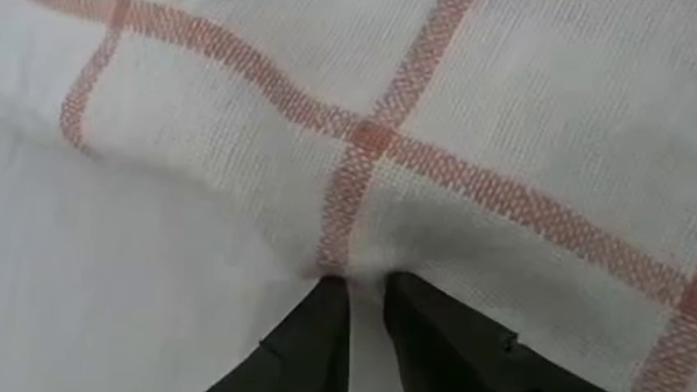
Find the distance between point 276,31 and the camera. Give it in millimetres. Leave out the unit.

113

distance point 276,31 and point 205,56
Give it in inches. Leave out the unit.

0.6

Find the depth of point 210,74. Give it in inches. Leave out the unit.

4.4

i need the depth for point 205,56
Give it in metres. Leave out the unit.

0.112

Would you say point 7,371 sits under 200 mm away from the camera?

Yes

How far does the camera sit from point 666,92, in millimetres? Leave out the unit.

99

